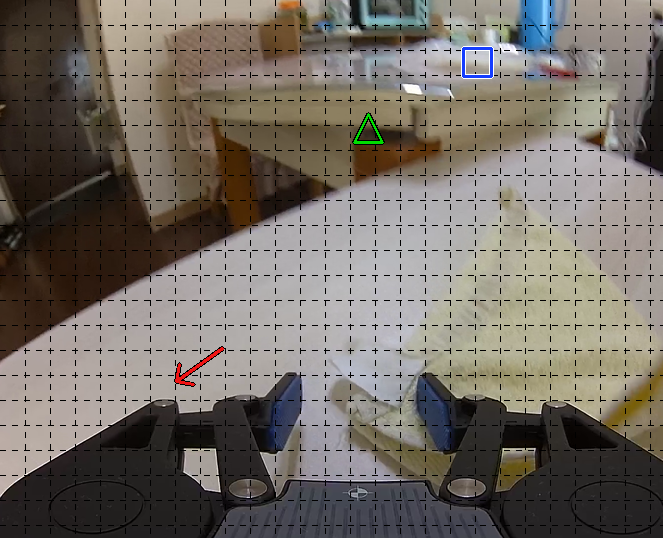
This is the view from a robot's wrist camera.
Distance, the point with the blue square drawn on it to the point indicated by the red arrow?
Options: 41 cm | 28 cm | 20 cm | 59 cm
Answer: 59 cm
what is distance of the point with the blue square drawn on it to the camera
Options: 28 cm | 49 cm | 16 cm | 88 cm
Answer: 49 cm
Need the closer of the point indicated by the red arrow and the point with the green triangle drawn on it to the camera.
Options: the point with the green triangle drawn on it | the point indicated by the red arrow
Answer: the point indicated by the red arrow
